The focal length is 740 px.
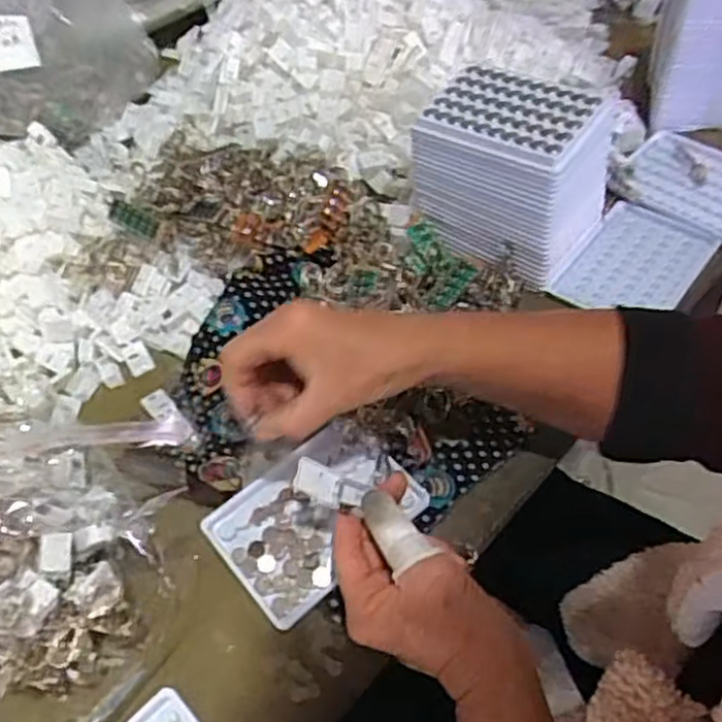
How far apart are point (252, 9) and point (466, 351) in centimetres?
47.6

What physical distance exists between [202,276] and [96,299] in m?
0.102

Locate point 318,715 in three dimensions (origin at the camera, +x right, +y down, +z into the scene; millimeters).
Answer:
(-25, 211, 441)

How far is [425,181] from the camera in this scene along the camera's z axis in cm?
60.5

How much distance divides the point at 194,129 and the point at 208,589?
1.597 feet

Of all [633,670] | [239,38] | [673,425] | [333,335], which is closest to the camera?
[633,670]

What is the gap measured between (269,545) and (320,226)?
264mm

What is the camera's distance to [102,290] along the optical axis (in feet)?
2.137

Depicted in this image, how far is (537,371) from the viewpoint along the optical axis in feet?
1.427

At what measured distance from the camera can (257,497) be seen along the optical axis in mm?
506

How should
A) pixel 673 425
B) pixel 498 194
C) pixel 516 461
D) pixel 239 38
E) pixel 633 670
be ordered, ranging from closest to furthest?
pixel 633 670
pixel 673 425
pixel 516 461
pixel 498 194
pixel 239 38

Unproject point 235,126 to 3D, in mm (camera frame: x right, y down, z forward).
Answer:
(-124, -232, 731)

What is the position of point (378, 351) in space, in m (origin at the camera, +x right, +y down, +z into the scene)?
(0.010, -0.006, 0.418)

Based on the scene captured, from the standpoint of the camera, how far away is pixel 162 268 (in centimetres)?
64.1

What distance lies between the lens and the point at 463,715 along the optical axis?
377 millimetres

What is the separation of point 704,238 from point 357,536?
39.3 cm

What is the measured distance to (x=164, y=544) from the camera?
0.515 m

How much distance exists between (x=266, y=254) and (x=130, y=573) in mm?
270

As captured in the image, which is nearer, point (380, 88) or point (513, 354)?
point (513, 354)

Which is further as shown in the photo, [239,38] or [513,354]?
[239,38]

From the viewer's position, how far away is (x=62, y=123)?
773 mm

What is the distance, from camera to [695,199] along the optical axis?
637 mm
